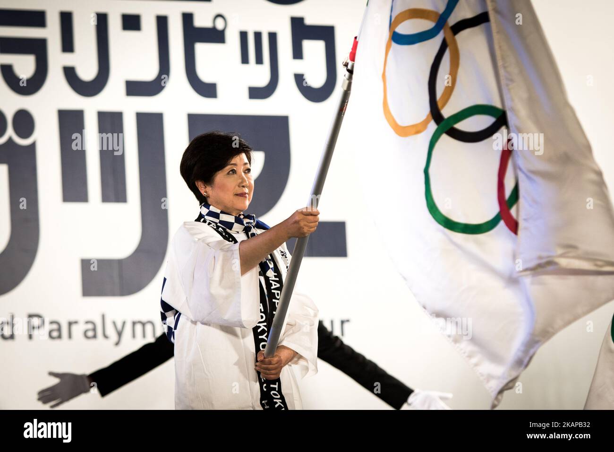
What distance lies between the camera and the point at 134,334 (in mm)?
2568

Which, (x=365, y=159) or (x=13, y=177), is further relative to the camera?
(x=13, y=177)

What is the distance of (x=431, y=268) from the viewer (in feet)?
6.54

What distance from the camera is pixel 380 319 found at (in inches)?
108

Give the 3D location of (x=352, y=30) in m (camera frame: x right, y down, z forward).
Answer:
(0.17, -0.75, 2.87)

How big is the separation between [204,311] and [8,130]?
1.09m

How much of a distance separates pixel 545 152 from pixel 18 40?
1.86 m

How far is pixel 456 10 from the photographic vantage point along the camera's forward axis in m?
2.06

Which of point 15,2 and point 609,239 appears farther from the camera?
point 15,2

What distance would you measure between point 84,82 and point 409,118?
1258 mm

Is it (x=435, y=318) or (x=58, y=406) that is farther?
(x=58, y=406)

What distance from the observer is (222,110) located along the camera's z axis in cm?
274

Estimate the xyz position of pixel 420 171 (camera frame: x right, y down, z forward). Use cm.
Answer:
(31, -15, 203)

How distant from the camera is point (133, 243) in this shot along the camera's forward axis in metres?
2.63

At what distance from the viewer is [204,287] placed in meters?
2.07

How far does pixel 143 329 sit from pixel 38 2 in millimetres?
1240

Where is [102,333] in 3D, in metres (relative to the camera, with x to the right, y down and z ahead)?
(-0.70, 0.36, 2.55)

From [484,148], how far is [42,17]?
1.68 meters

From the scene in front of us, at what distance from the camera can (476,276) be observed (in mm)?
1982

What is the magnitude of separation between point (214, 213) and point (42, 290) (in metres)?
0.74

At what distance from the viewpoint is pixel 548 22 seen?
3.01 m
